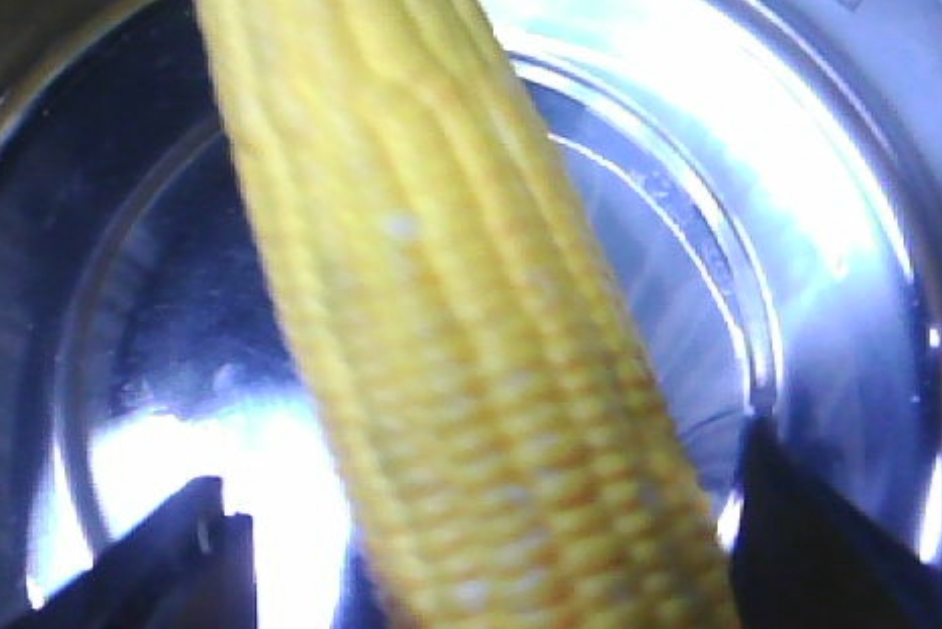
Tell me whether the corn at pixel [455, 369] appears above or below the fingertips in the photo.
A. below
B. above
B
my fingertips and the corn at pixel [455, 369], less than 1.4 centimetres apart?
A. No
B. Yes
A
